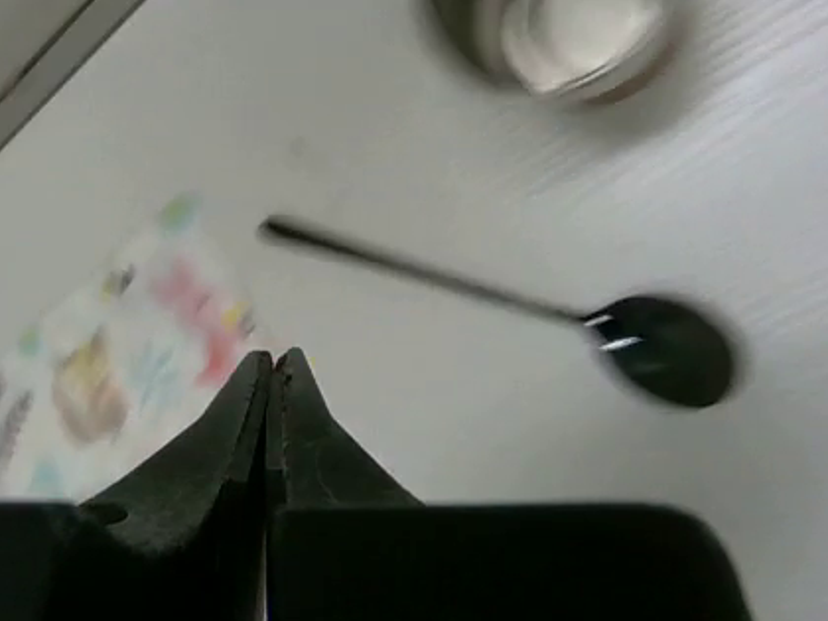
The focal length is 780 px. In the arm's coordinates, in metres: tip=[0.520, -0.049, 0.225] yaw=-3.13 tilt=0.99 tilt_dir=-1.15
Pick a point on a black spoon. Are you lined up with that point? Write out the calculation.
Black spoon: at (665, 349)
Spot straight below the gripper: (542, 310)
Offset right in the image ≈ 0.047 m
Offset up in the image ≈ -0.013 m
Image right, in the arm's axes = (cos(yaw), sin(yaw)) = (cos(-3.13), sin(-3.13)) = (-1.000, -0.012)
Image up, in the arm's axes = (-sin(yaw), cos(yaw)) = (0.012, -1.000)
Move = offset right · image right + offset up · image up = 0.047 · (-1.000, -0.012) + (-0.013) · (0.012, -1.000) = (-0.047, 0.012) m
Goal = tip + move = (0.520, -0.049) + (-0.047, 0.012) = (0.473, -0.037) m
Length of the move = √((-0.047)² + 0.012²) = 0.049 m
Lined up (within 0.02 m)? 0.049 ≥ 0.02, so no
